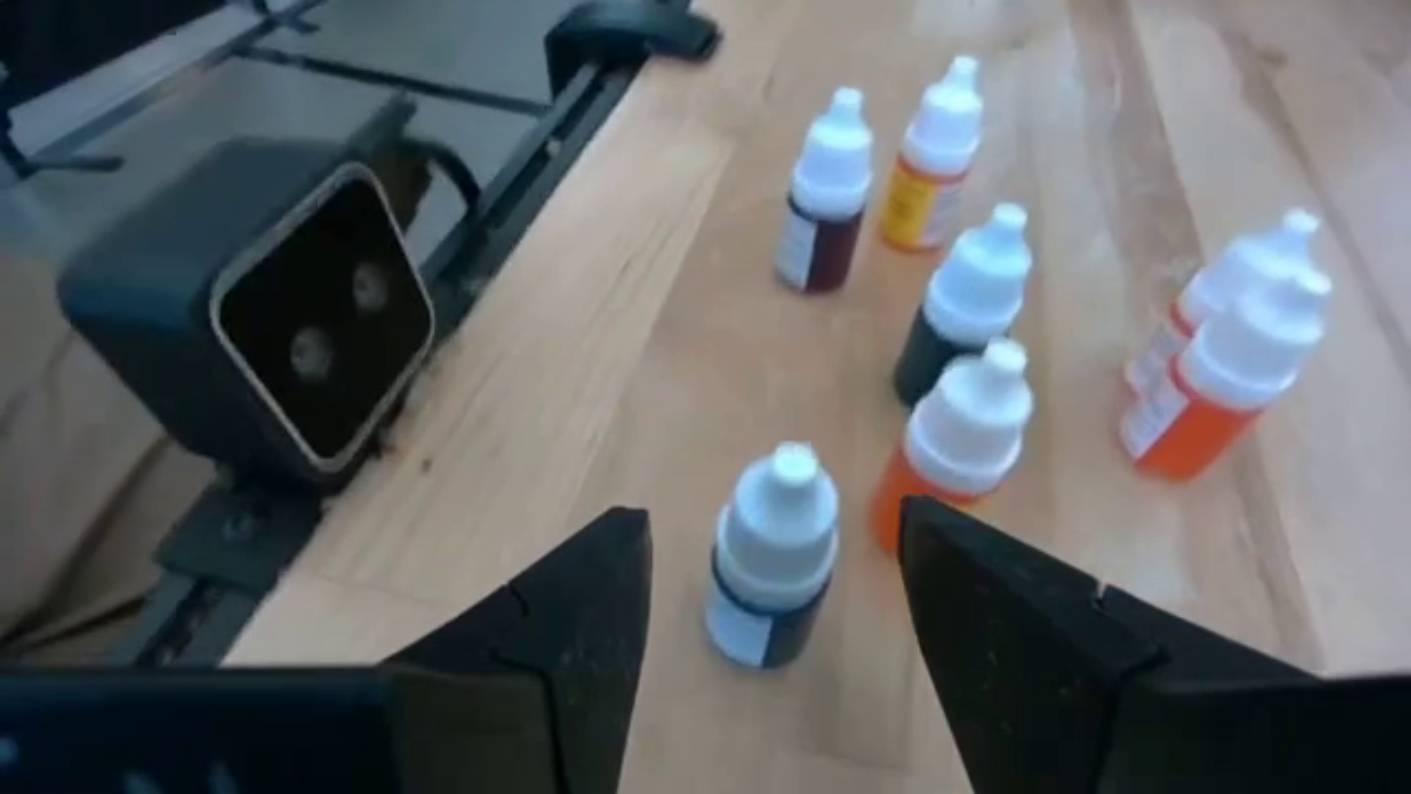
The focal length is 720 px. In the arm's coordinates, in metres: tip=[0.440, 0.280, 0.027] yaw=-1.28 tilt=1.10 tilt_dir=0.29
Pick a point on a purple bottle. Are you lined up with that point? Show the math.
Purple bottle: pixel (770, 559)
Going straight down, the gripper lands at: (777, 521)
Error right in the image ~ -0.002 m
Error up in the image ~ -0.011 m
Image right, in the arm's axes = (cos(yaw), sin(yaw)) = (cos(-1.28), sin(-1.28)) = (0.287, -0.958)
Image up, in the arm's axes = (-sin(yaw), cos(yaw)) = (0.958, 0.287)
Move = error right * image right + error up * image up = -0.002 * (0.287, -0.958) + (-0.011) * (0.958, 0.287) = (-0.011, -0.001) m
Target = tip + move = (0.440, 0.280) + (-0.011, -0.001) = (0.429, 0.279) m
Distance to move = sqrt((-0.011)**2 + (-0.001)**2) = 0.011 m
Lined up (within 0.02 m)? 0.011 < 0.02, so yes
